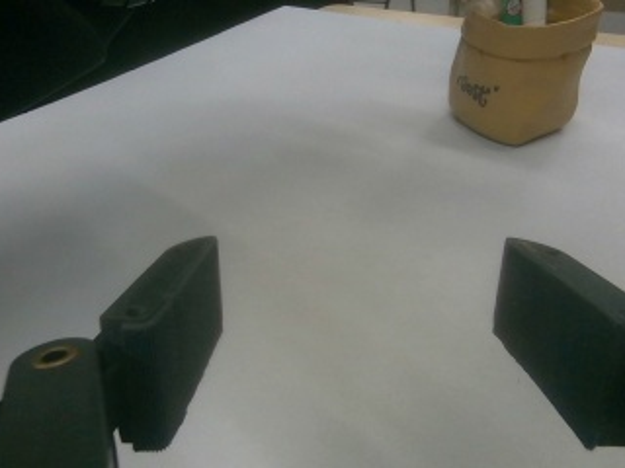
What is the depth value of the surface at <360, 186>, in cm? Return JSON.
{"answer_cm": 27.2}
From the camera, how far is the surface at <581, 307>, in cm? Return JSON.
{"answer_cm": 7.2}
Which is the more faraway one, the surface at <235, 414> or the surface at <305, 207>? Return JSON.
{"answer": "surface at <305, 207>"}
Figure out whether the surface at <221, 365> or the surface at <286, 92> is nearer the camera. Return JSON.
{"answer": "surface at <221, 365>"}
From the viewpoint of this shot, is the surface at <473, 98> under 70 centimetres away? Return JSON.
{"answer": true}
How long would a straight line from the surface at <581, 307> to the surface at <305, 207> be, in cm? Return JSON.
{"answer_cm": 19.9}
